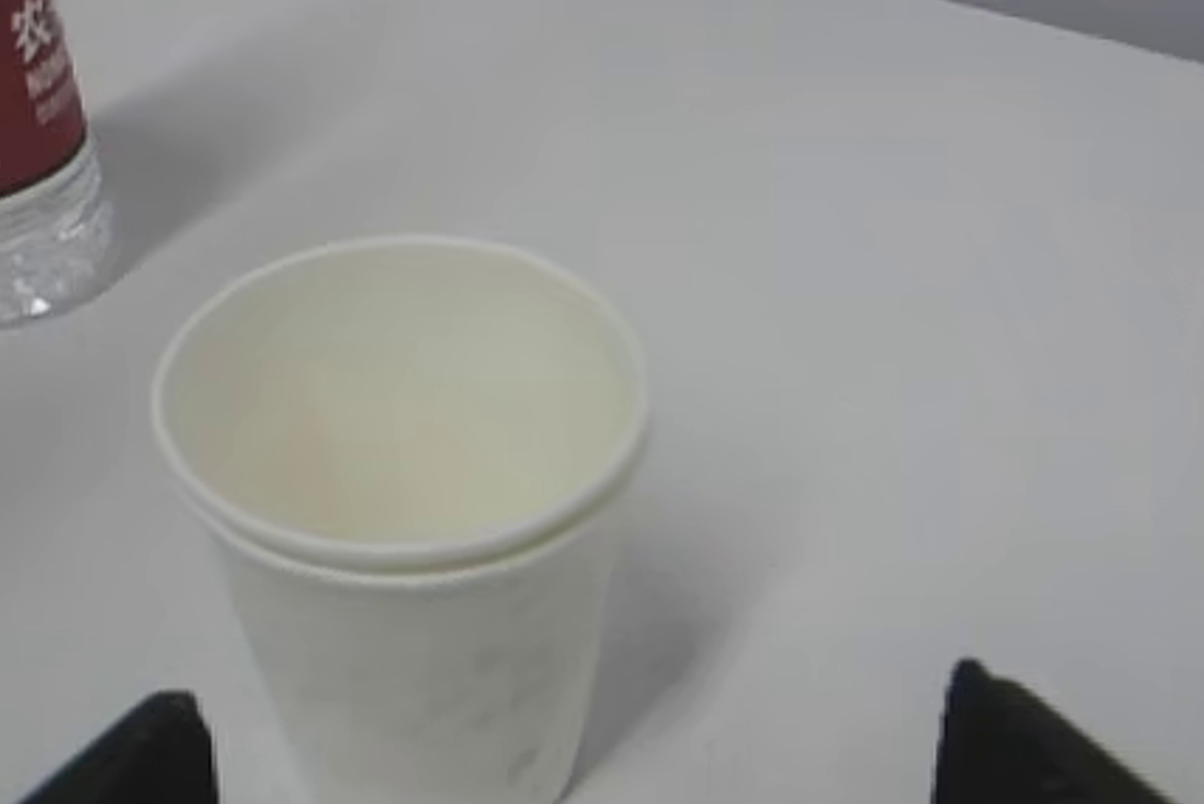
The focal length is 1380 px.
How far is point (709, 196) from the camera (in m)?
0.42
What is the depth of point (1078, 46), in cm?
50.2
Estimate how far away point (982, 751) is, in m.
0.11
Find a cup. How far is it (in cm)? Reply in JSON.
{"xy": [401, 421], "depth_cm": 24.0}
